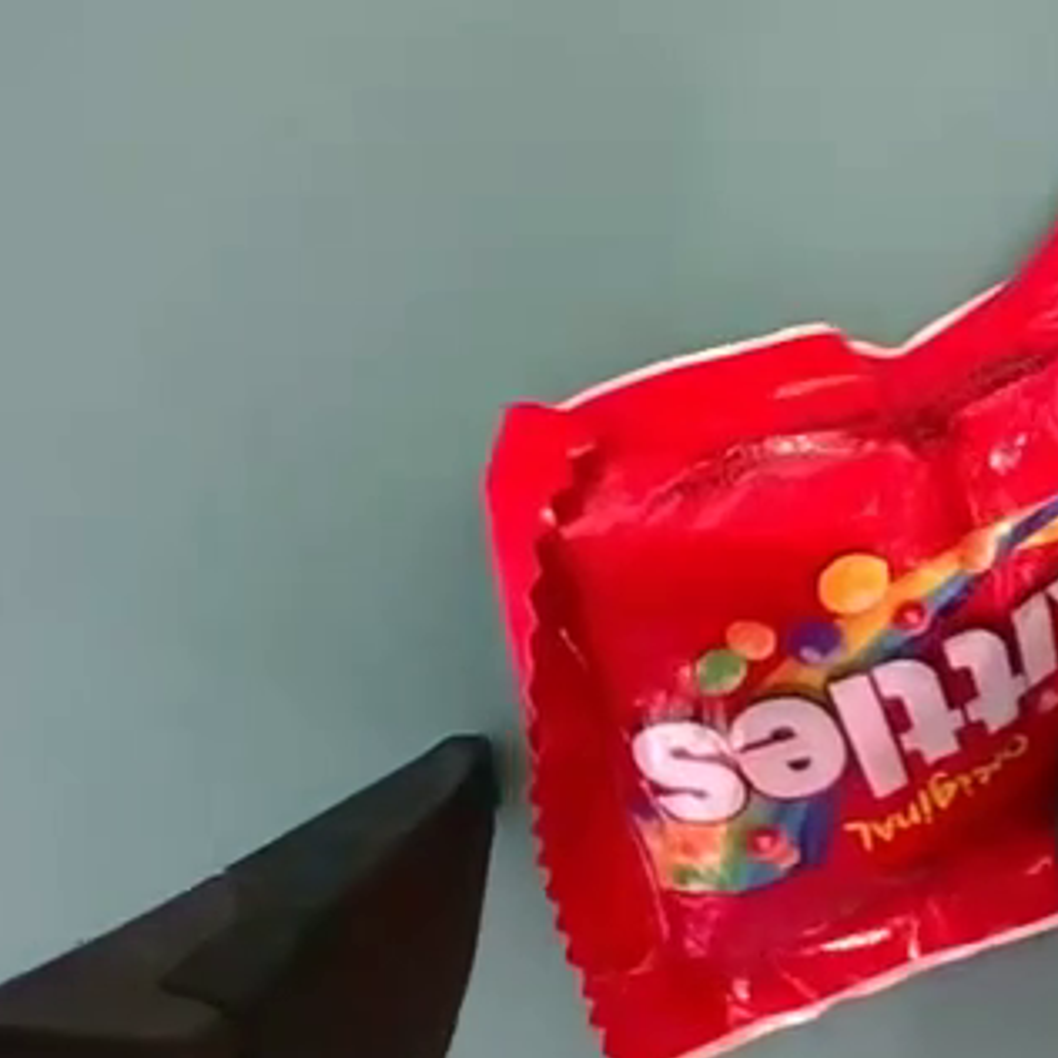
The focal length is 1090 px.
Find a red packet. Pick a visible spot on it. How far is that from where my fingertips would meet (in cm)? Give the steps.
Where the fingertips would meet: pixel (782, 784), depth: about 11.0 cm
Red packet: pixel (878, 564), depth: about 9.2 cm
Forward = object depth - fingertip depth = 9.2 - 11.0 = -1.8 cm
Right of the fingertips: about 0.6 cm
Down from the fingertips: about -2.2 cm
Total distance = sqrt(forward^2 + right^2 + down^2) = sqrt((-1.8)^2 + 0.6^2 + (-2.2)^2) = 2.9 cm
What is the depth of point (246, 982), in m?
0.060
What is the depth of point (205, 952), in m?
0.064
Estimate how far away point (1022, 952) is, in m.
0.119
